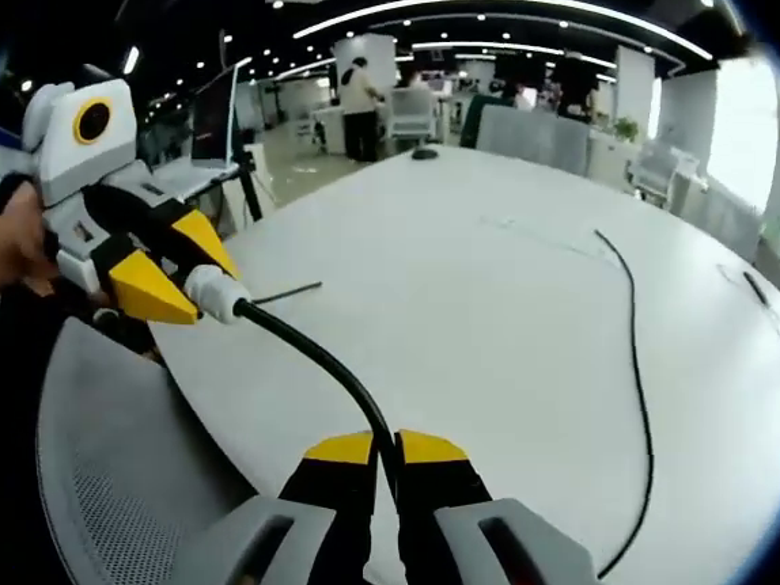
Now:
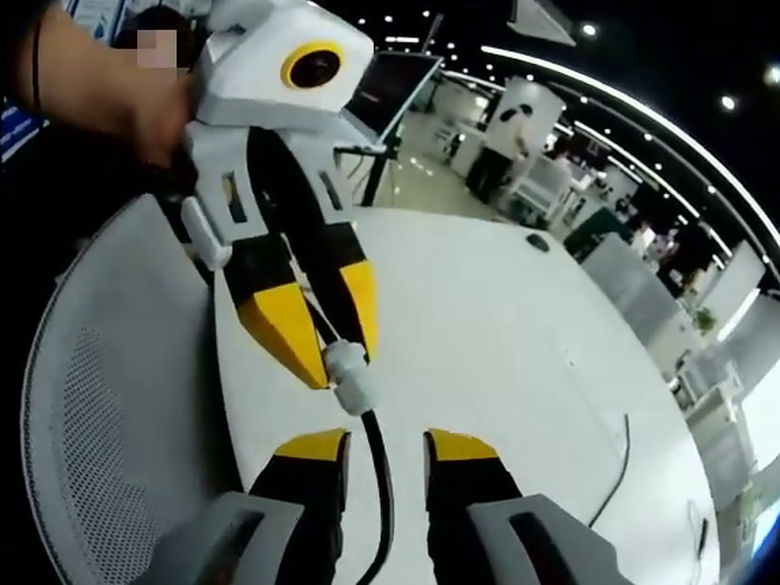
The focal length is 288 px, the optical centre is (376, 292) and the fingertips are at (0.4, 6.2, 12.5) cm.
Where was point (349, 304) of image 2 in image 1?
[191, 244]
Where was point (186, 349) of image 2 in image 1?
[168, 419]
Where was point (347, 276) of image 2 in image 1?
[180, 226]
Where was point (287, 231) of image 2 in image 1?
[130, 230]
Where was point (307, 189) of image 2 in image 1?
[133, 198]
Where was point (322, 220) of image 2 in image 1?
[149, 207]
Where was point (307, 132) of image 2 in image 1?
[122, 168]
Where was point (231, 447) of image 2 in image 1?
[245, 478]
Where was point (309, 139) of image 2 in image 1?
[125, 171]
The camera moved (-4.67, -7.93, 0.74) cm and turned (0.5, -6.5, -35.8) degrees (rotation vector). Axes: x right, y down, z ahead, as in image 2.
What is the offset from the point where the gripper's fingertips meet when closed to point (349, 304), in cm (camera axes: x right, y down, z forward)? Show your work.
Same point in image 1: (191, 244)
Lens distortion: too large to triangulate
Depth ≈ 13.2 cm
Right of the camera = (x - centre x) × depth / focal length = (349 - 376) × 13.2 / 288 = -1.2 cm
Down from the camera = (y - centre y) × depth / focal length = (304 - 292) × 13.2 / 288 = 0.5 cm
From the fingertips = (right, down, depth) - fingertips = (-1.2, 0.5, 13.2) - (0.4, 6.2, 12.5) = (-1.6, -5.7, 0.7) cm
If I closed now, would that point be between the fingertips? no
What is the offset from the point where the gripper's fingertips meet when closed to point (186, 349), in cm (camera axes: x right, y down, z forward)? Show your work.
Same point in image 1: (168, 419)
Lens distortion: too large to triangulate
Depth ≈ 27.0 cm
Right of the camera ≈ -21.4 cm
Down from the camera ≈ 6.4 cm
From the fingertips = (right, down, depth) - fingertips = (-21.4, 6.4, 27.0) - (0.4, 6.2, 12.5) = (-21.8, 0.2, 14.5) cm
If I closed now, would that point be between the fingertips? no
